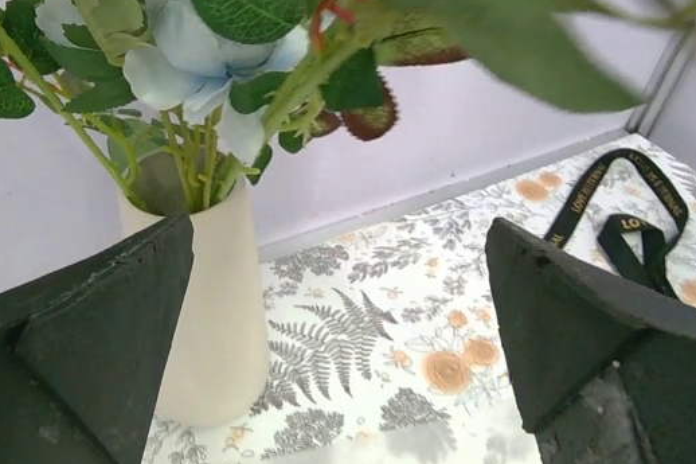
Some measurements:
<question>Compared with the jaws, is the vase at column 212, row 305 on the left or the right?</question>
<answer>left</answer>
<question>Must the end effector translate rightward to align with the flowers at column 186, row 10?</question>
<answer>no</answer>
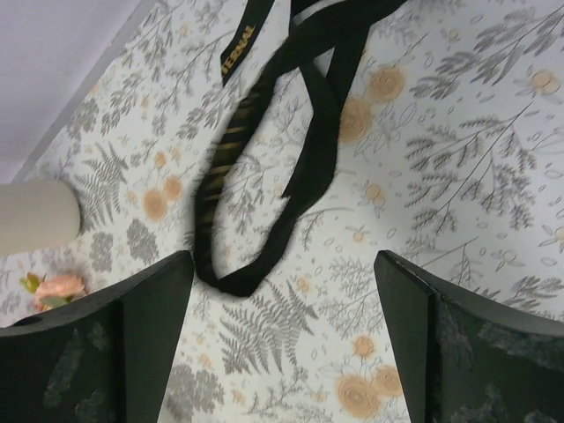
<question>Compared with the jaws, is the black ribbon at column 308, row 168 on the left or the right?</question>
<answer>right</answer>
